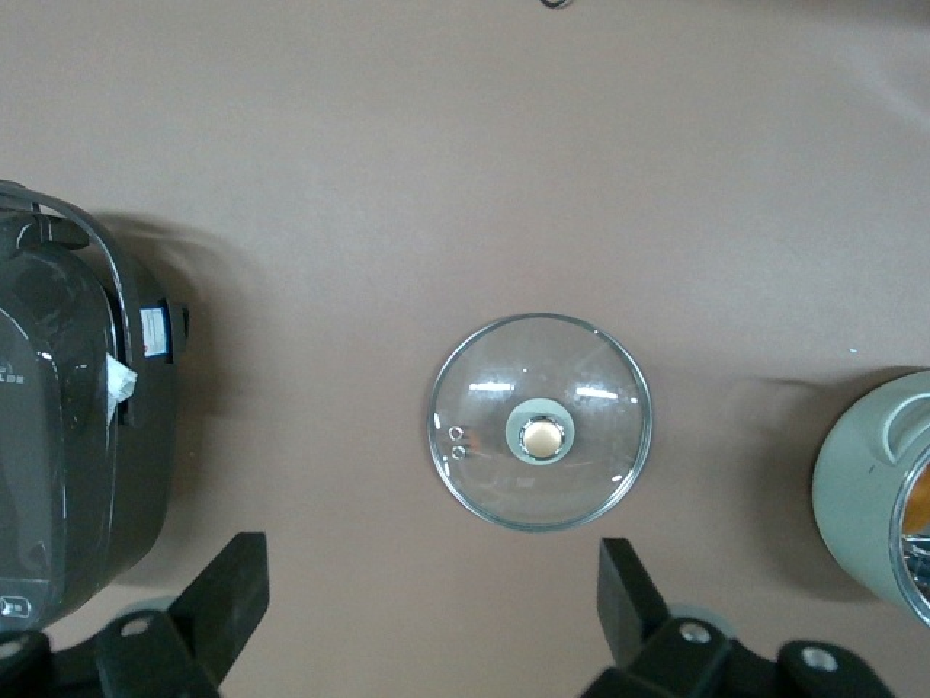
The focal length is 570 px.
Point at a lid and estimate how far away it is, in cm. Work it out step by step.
Pixel: (541, 407)
Edge pixels: (429, 422), (651, 422)
Size in pixels = 651 - 429 = 222 px
Actual size ≈ 24.2 cm
Depth = focal length × actual size / size in pixels = 570 × 24.2 / 222 = 62.1 cm
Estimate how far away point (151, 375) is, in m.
0.518
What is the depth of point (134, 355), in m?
0.483
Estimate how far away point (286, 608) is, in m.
0.649
